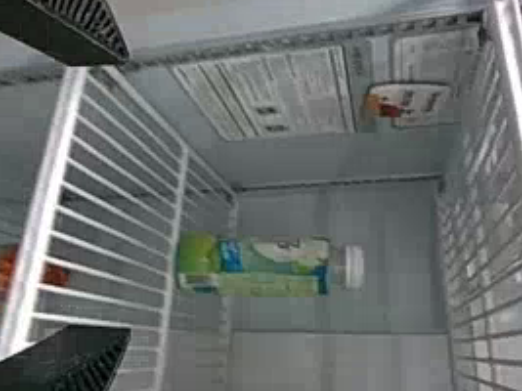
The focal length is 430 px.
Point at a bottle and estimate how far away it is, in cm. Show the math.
Location: (227, 266)
Endpoints: (178, 263), (362, 269)
Span in pixels = √((362 − 178)² + (269 − 263)²) = 184 px
Real span ≈ 17.2 cm
Depth = focal length × real span / span in pixels = 430 × 17.2 / 184 = 40.2 cm
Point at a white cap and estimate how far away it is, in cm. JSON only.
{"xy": [354, 255], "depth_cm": 39.5}
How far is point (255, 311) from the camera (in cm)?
55.8
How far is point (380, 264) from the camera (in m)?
0.545
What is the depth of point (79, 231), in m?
0.641
